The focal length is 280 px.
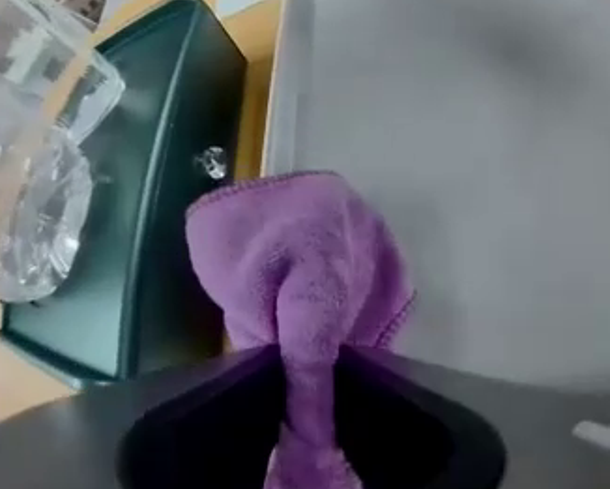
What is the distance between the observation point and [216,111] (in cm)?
16.1

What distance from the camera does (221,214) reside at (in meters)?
0.099

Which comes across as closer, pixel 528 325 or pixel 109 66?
pixel 528 325

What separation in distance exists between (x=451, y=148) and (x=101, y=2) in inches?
70.81

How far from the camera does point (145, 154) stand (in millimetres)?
121

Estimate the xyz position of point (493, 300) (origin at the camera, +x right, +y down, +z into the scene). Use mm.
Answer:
(84, 27, 114)

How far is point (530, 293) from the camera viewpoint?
0.109m

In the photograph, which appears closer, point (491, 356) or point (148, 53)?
point (491, 356)

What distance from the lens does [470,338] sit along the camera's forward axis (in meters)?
0.115

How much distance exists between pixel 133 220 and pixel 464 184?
0.157 m

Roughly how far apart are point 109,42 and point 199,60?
0.108m

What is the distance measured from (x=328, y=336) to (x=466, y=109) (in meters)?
0.138

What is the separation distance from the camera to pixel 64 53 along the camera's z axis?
10.7 cm

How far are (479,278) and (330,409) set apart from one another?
8.5 centimetres

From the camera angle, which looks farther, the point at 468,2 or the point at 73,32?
the point at 468,2

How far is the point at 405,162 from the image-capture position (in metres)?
0.139

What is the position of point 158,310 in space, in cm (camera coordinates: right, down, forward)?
(-6.5, 3.0, 11.7)

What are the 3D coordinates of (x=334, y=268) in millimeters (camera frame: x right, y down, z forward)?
(10, 8, 97)

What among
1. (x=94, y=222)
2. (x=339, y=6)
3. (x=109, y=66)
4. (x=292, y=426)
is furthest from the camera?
(x=339, y=6)

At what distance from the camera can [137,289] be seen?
10.8 cm

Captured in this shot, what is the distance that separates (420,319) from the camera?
0.403ft

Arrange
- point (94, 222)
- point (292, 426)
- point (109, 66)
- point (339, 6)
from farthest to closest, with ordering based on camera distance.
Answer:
point (339, 6) → point (109, 66) → point (94, 222) → point (292, 426)

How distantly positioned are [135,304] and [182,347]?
0.035 metres
